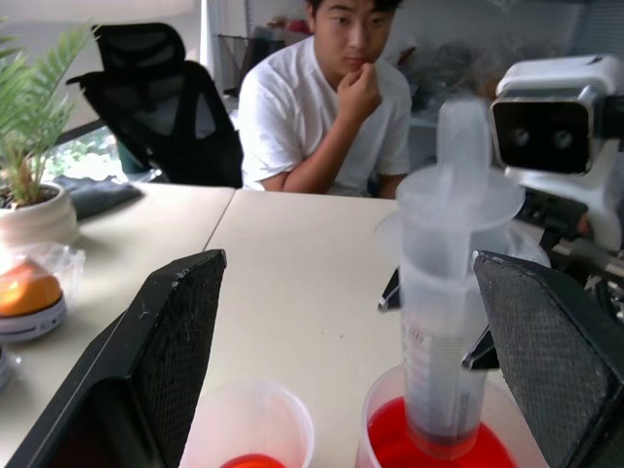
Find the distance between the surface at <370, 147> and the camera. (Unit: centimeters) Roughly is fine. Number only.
97
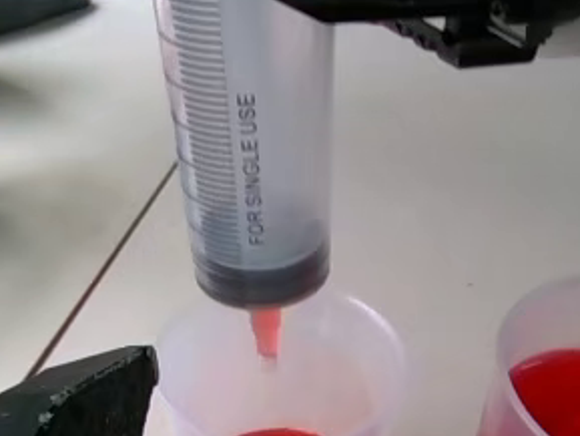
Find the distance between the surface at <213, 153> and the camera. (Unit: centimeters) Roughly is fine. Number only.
19
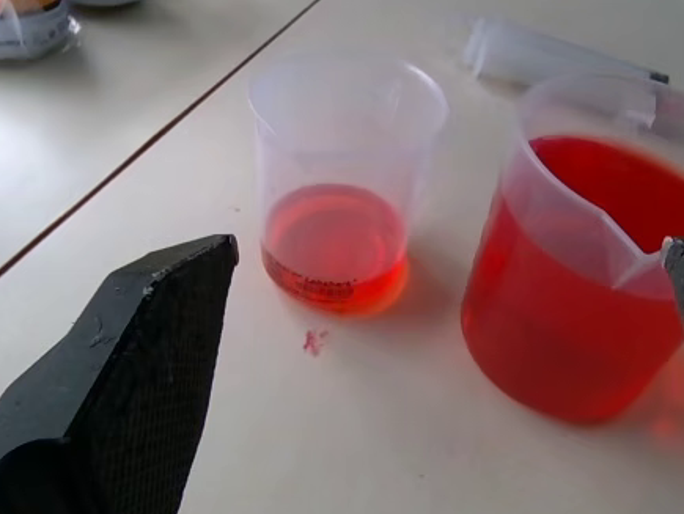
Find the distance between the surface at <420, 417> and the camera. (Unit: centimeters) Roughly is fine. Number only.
24
